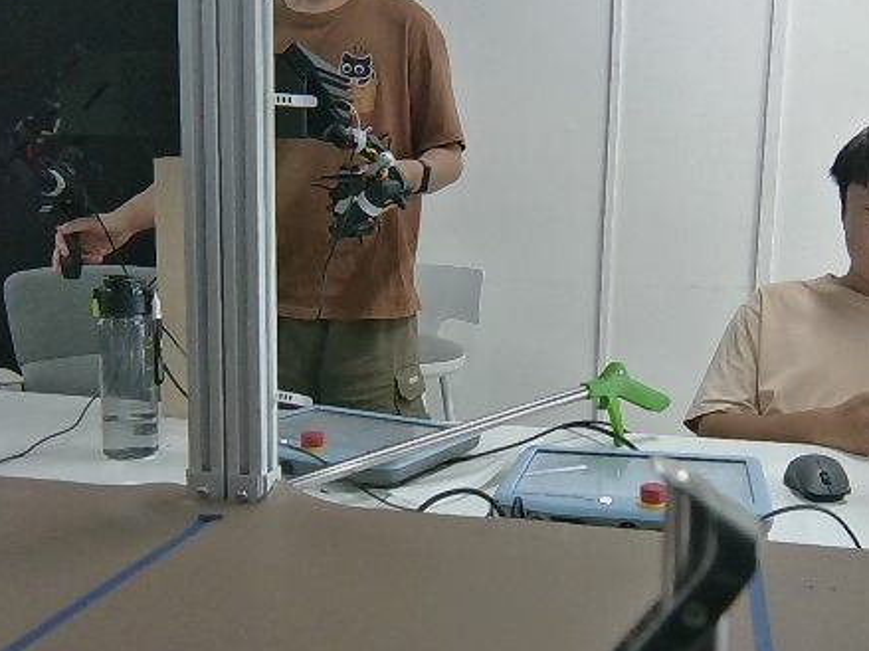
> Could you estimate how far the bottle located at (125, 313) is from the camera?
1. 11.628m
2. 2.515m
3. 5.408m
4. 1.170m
4
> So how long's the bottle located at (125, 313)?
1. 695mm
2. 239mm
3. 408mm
2
